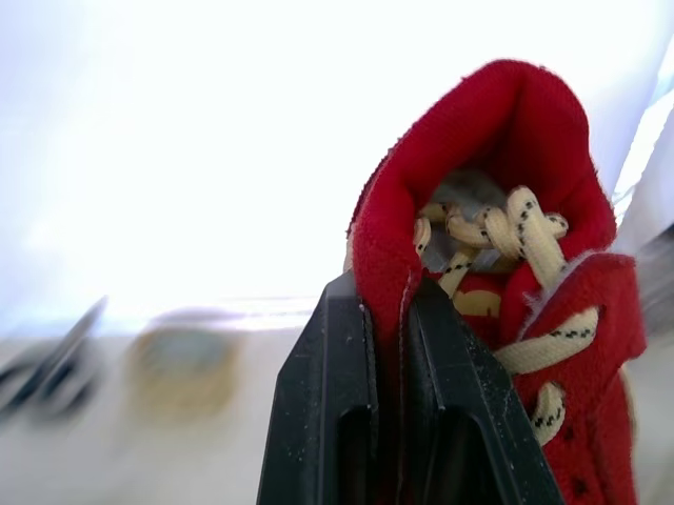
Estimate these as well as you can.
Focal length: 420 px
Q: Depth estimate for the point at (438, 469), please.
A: 62 mm
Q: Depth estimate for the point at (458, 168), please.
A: 105 mm
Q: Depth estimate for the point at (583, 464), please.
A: 85 mm
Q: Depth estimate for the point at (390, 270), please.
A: 72 mm
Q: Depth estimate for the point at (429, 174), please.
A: 88 mm
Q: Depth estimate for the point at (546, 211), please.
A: 99 mm
